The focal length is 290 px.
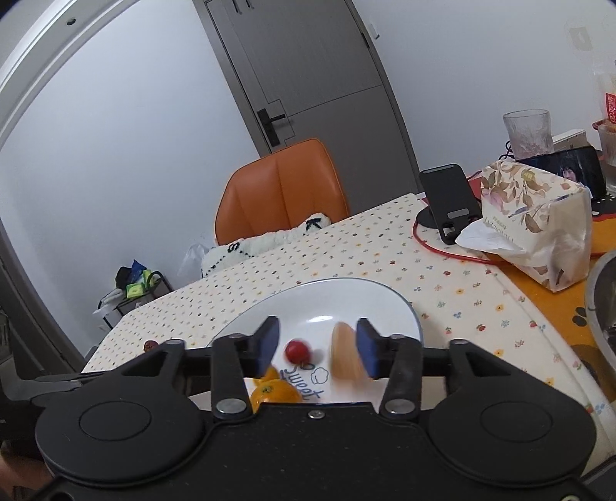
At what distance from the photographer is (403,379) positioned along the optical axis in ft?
0.227

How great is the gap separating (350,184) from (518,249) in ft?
5.083

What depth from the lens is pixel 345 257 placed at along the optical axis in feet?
1.314

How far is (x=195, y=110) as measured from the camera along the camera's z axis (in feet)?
4.741

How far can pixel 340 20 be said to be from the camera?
127.0 cm

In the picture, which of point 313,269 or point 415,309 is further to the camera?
point 313,269

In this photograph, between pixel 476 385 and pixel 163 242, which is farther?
pixel 163 242

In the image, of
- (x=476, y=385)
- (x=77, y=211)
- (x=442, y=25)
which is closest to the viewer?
(x=476, y=385)

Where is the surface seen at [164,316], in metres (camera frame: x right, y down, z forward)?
(-0.282, 0.114, 0.472)

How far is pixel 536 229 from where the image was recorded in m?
0.180

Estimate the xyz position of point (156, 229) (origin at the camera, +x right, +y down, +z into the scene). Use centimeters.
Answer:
(-107.5, -16.7, 171.2)

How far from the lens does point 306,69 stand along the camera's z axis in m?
1.396

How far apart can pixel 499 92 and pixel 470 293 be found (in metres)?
0.788

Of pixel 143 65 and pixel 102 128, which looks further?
pixel 102 128

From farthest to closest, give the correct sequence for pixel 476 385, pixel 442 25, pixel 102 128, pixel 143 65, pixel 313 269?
pixel 102 128
pixel 143 65
pixel 442 25
pixel 313 269
pixel 476 385

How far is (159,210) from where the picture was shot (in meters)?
1.664

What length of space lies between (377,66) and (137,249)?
197.6cm

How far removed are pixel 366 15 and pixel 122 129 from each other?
1.644 m

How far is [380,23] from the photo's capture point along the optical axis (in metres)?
1.098

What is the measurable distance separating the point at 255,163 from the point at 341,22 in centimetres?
119.5

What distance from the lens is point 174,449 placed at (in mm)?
39

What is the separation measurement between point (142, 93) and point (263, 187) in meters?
1.328

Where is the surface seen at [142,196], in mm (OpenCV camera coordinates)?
(-1144, -381, 1614)
